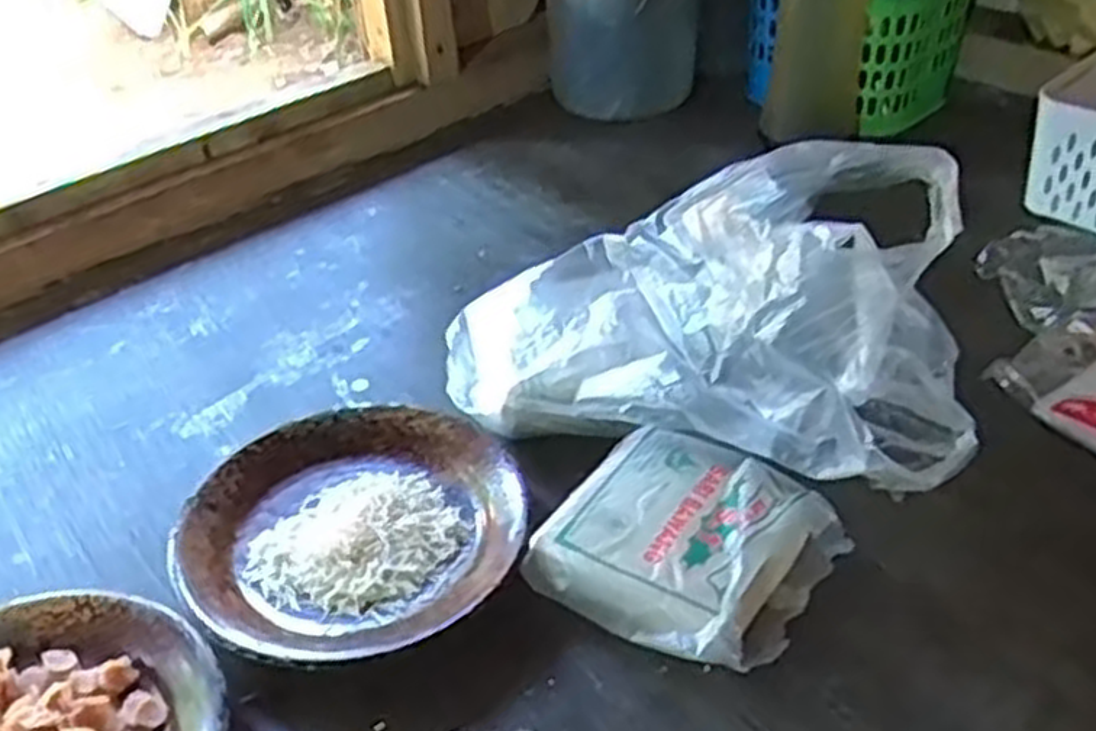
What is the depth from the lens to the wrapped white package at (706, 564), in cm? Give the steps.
Edges: (552, 513), (788, 646)
Physical size across the line of sight: about 13.8 cm
Size in the image = sqrt((788 - 552)^2 + (646 - 513)^2) = 271 px
Focal length: about 1030 px
Depth = focal length * physical size / size in the image = 1030 * 13.8 / 271 = 52.5 cm
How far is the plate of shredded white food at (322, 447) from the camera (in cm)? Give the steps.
Edges: (171, 534), (525, 534)
Physical size across the line of sight: about 19.3 cm
Size in the image = 525 - 171 = 354 px
Depth = focal length * physical size / size in the image = 1030 * 19.3 / 354 = 56.2 cm
